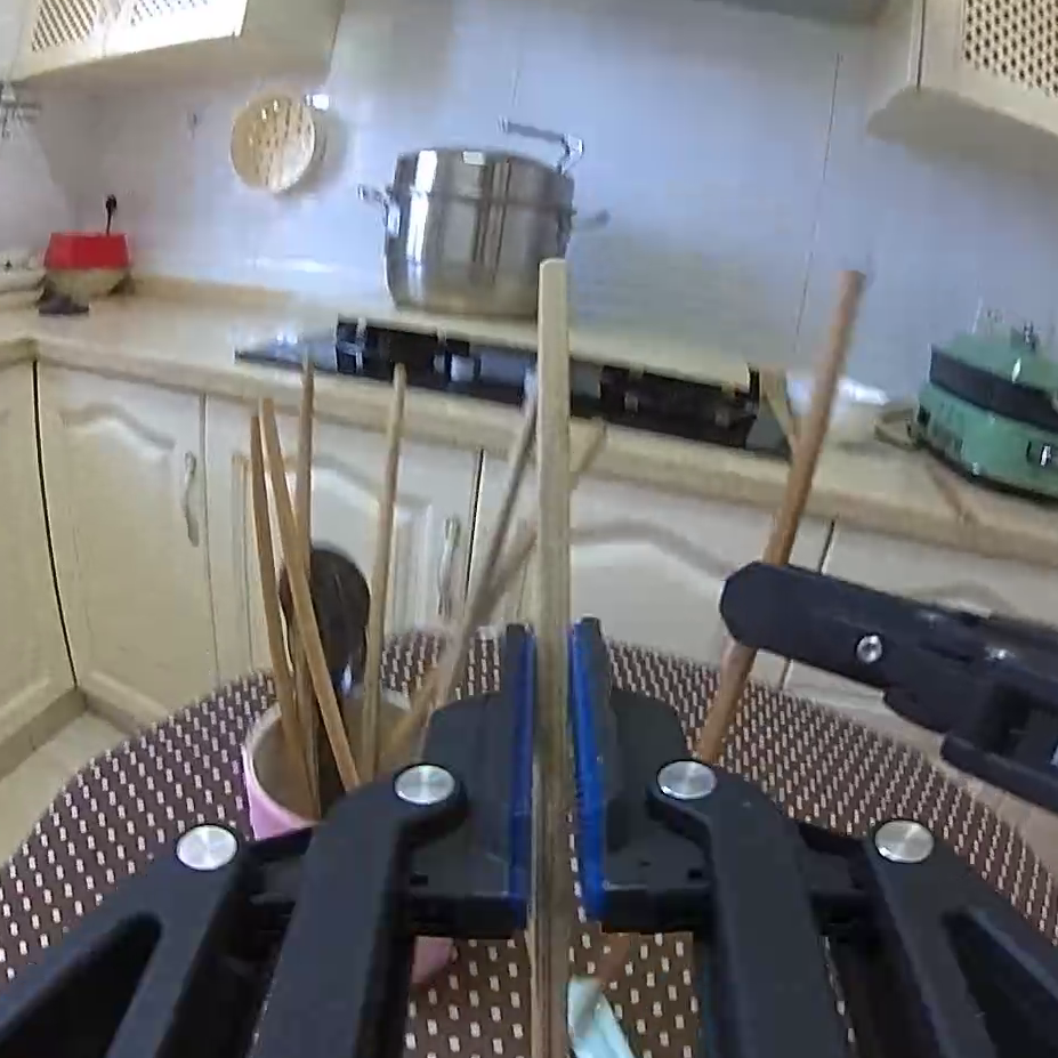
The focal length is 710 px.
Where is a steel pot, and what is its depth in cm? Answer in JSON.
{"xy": [470, 221], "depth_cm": 89.5}
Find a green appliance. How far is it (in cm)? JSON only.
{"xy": [1016, 418], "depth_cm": 73.5}
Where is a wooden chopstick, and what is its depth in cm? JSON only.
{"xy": [376, 654], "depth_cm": 24.5}
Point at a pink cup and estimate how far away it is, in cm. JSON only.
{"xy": [267, 758], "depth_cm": 22.3}
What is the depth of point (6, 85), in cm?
104.0
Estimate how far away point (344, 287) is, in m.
1.336
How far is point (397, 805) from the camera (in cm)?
7.4
